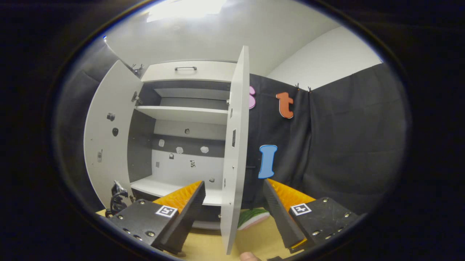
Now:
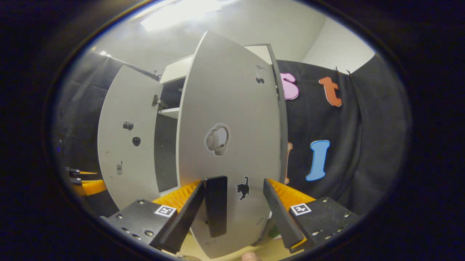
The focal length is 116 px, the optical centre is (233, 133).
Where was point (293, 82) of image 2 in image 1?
[253, 94]
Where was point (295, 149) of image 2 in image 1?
hidden
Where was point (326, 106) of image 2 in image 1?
[277, 117]
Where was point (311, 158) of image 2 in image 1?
[260, 159]
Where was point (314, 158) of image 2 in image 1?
[263, 159]
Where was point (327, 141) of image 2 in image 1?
[275, 146]
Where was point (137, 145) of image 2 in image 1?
[115, 136]
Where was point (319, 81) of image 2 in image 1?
[276, 95]
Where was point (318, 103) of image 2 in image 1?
[271, 114]
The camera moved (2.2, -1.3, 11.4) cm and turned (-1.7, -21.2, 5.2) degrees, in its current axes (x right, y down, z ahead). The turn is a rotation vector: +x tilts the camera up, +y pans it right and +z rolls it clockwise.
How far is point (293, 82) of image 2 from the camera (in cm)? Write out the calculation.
Match in image 1: (253, 94)
Lens distortion: too large to triangulate
Depth ≈ 62.3 cm
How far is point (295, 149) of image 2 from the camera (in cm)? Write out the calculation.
Match in image 1: hidden, so can't triangulate
Depth ≈ 62.7 cm
